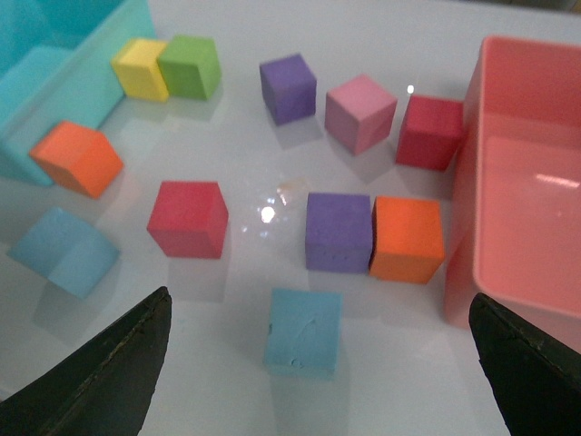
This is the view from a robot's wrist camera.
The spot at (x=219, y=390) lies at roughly 29.8 cm from the camera.
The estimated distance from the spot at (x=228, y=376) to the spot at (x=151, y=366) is 23.6 cm.
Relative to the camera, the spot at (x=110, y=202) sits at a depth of 39.5 cm.
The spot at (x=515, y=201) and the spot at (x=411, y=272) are 15.4 cm apart.
